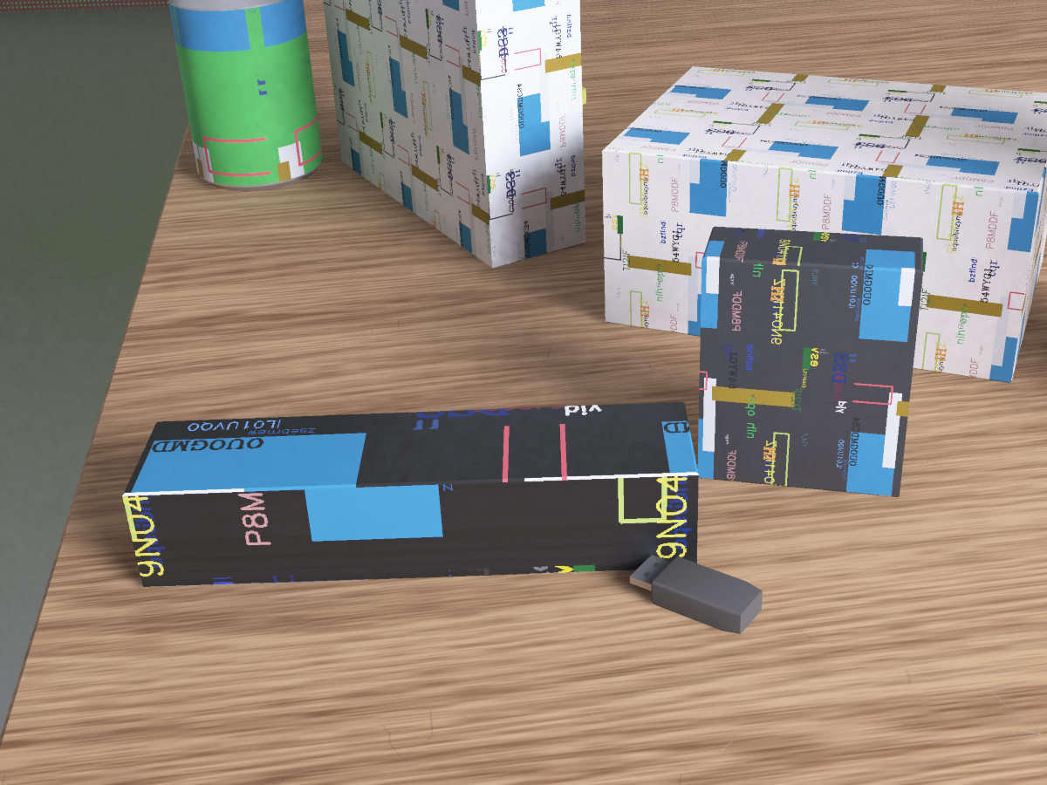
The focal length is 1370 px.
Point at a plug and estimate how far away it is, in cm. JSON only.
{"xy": [700, 592], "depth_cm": 43.8}
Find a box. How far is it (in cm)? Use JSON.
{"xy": [807, 358], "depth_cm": 47.6}
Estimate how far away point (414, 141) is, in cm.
72.5
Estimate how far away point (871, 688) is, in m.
0.409
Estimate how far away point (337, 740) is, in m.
0.401
